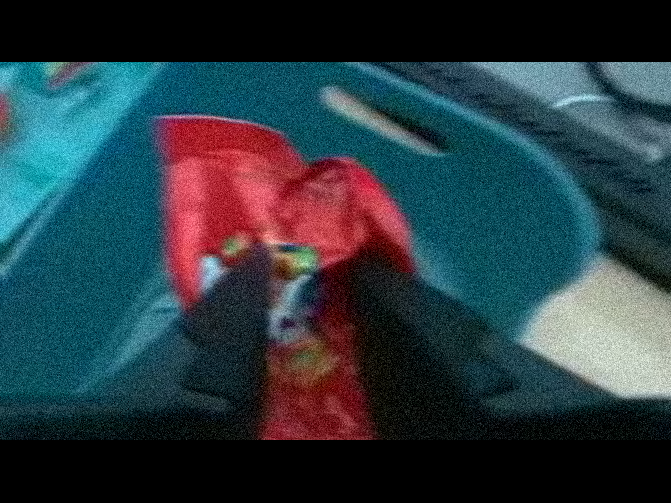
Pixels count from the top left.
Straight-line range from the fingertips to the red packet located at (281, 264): 1.0cm.
